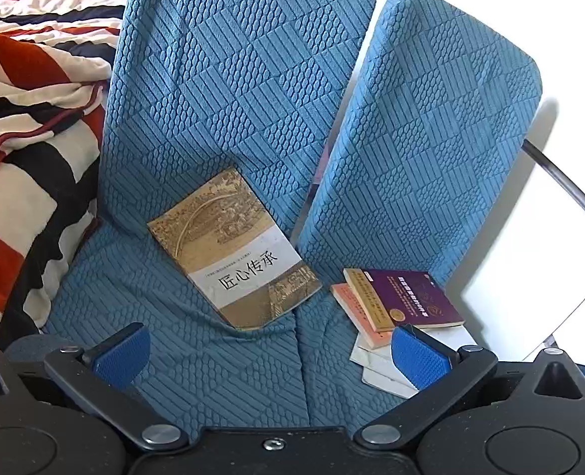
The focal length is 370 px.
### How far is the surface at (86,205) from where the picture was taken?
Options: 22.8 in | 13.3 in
22.8 in

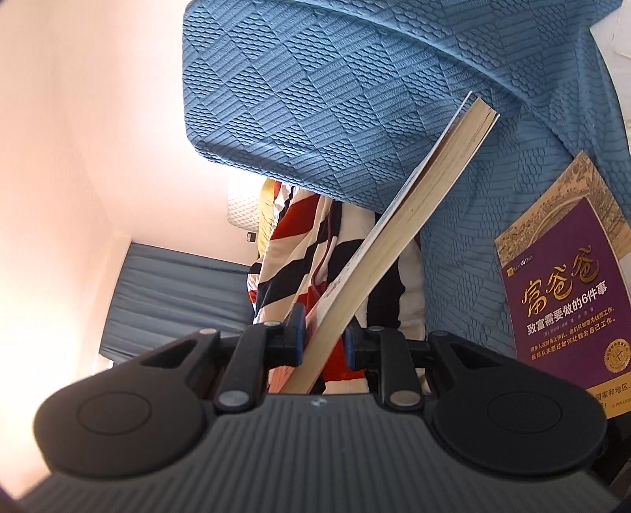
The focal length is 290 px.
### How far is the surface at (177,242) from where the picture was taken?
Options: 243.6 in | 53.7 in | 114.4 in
114.4 in

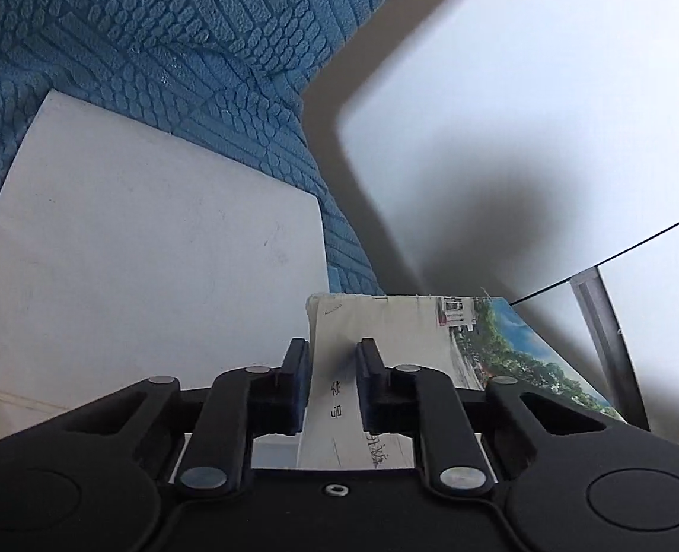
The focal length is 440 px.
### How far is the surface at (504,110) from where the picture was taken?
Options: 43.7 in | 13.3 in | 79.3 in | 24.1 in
13.3 in

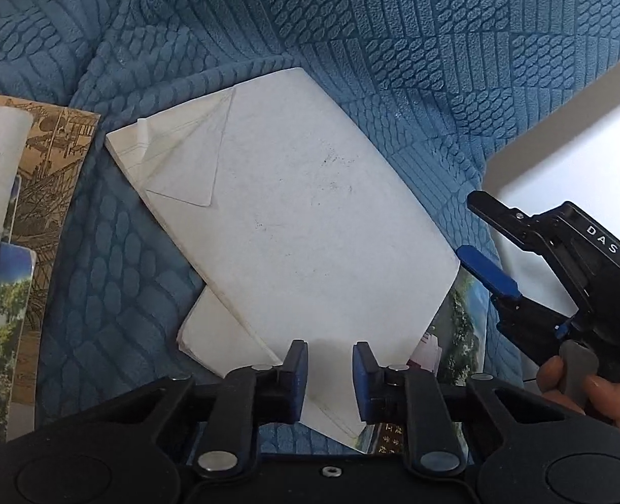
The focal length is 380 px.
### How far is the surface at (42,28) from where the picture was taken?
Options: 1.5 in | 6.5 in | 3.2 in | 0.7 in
6.5 in

